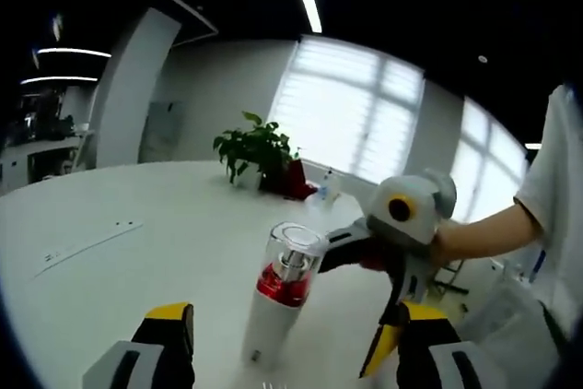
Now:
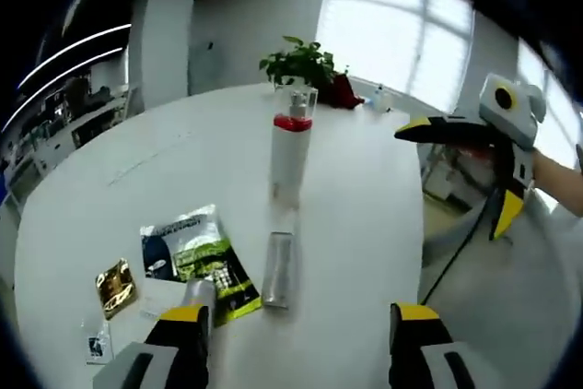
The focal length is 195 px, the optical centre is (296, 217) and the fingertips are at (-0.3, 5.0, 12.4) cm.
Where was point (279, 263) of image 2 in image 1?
out of view
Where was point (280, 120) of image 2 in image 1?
[266, 285]
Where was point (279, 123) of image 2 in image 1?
[265, 289]
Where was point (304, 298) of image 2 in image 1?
out of view
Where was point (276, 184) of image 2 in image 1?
[257, 351]
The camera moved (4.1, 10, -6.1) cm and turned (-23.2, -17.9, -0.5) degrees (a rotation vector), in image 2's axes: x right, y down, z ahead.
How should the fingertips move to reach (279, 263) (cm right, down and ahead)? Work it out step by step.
Same point in image 1: out of view, so can't triangulate
Estimated depth ≈ 18.6 cm
Right of the camera = (x − centre x) × depth ÷ focal length = (279 − 296) × 18.6 ÷ 195 = -1.6 cm
Down from the camera = (y − centre y) × depth ÷ focal length = (263 − 217) × 18.6 ÷ 195 = 4.4 cm
From the fingertips = (right, down, depth) − fingertips = (-1.6, 4.4, 18.6) − (-0.3, 5.0, 12.4) = (-1.3, -0.6, 6.2) cm
Would the fingertips close on that exact spot? no
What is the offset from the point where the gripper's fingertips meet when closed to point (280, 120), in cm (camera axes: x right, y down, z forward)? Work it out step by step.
Same point in image 1: (266, 285)
Lens distortion: too large to triangulate
Estimated depth ≈ 19.7 cm
Right of the camera ≈ -1.7 cm
Down from the camera ≈ -10.7 cm
From the fingertips = (right, down, depth) − fingertips = (-1.7, -10.7, 19.7) − (-0.3, 5.0, 12.4) = (-1.4, -15.7, 7.3) cm
Would the fingertips close on that exact spot? no
